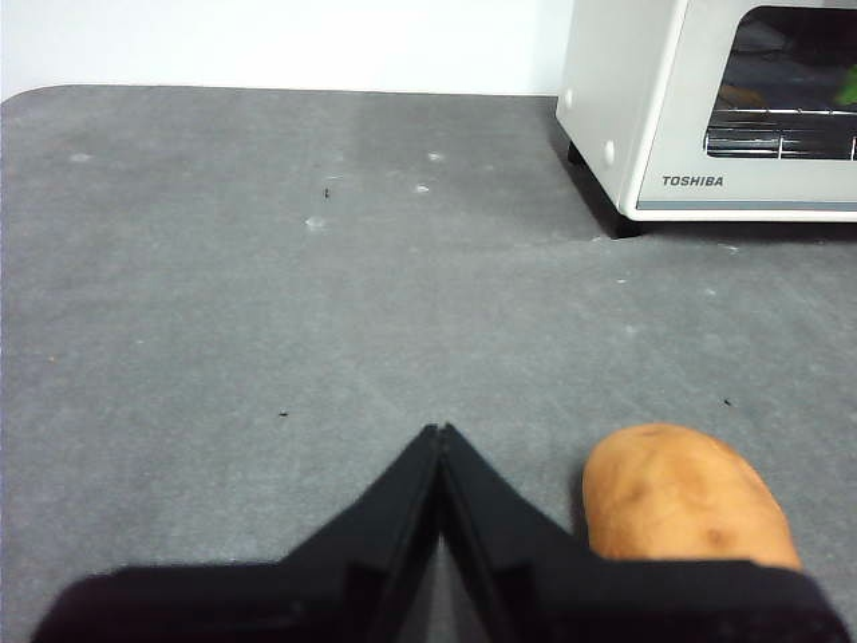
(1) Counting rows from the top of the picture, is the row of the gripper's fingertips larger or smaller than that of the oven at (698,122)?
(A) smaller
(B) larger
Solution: (B)
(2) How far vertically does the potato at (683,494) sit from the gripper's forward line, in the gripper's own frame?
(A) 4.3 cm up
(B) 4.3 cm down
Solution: (B)
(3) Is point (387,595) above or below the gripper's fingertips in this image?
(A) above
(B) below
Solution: (B)
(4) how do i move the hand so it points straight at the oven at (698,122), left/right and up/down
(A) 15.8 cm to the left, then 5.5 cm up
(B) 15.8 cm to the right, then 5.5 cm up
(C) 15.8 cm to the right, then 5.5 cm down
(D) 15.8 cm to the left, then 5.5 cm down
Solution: (B)
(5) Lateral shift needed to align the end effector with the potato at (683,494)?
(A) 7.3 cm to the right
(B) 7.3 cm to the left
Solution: (A)
